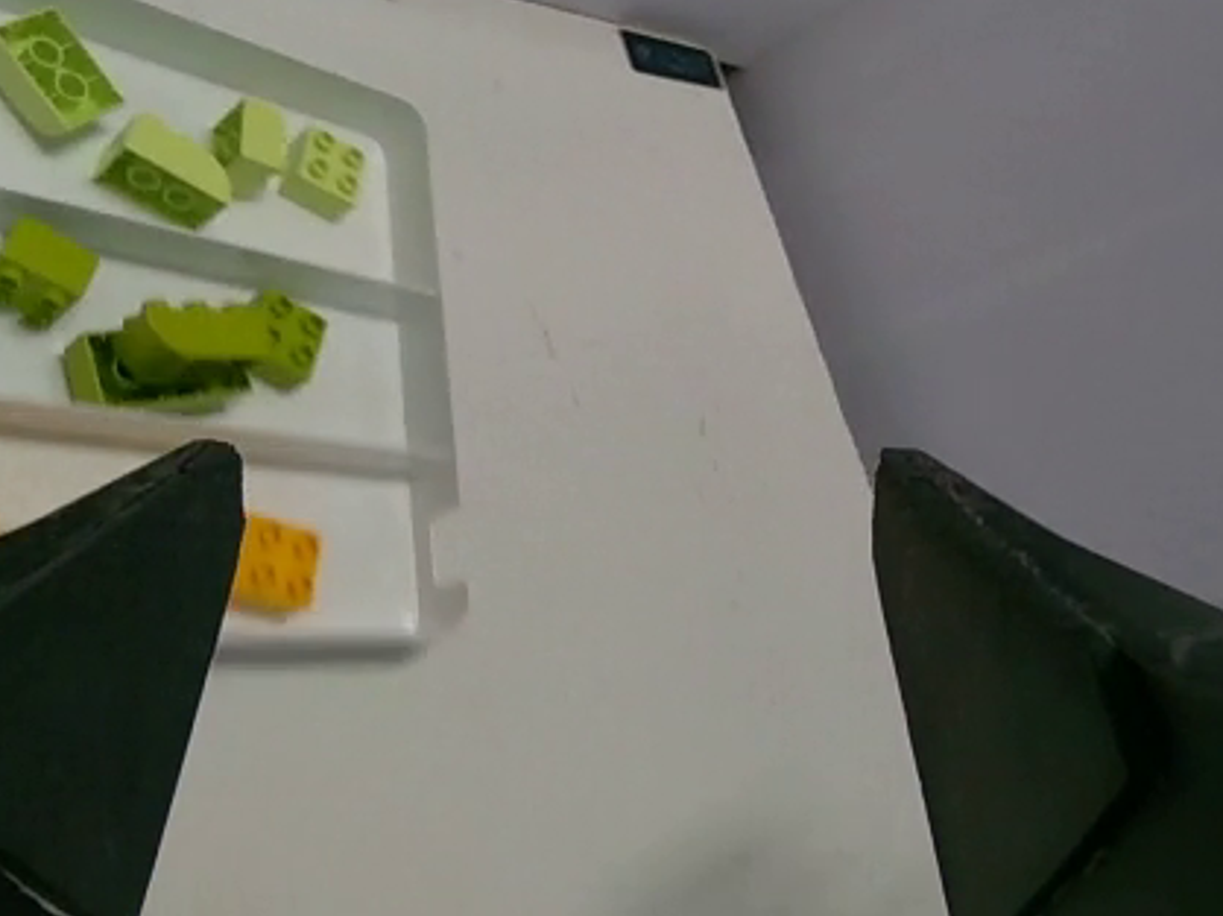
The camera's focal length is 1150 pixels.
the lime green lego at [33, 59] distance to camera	44.7 cm
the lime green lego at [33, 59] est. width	5.1 cm
